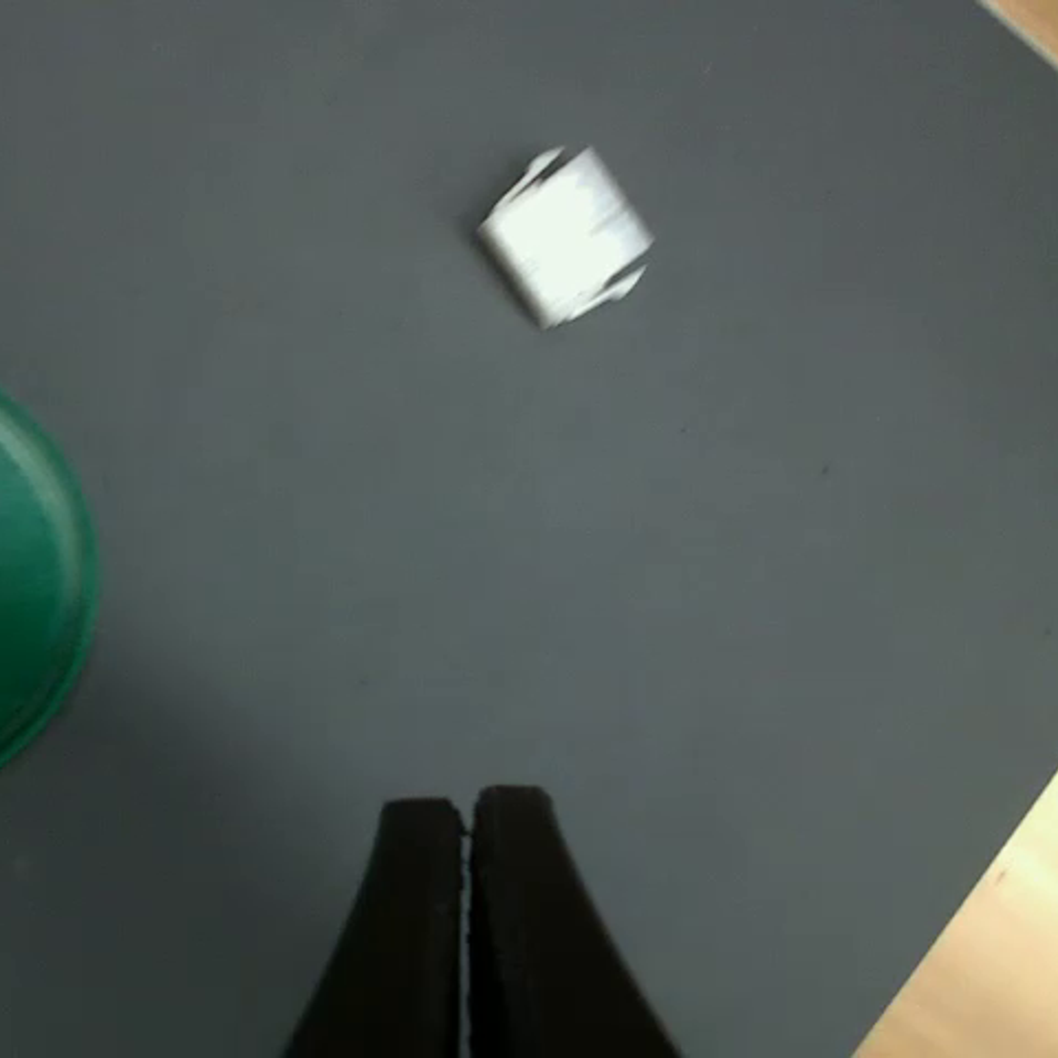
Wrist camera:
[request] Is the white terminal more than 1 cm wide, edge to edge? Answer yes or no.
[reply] Yes.
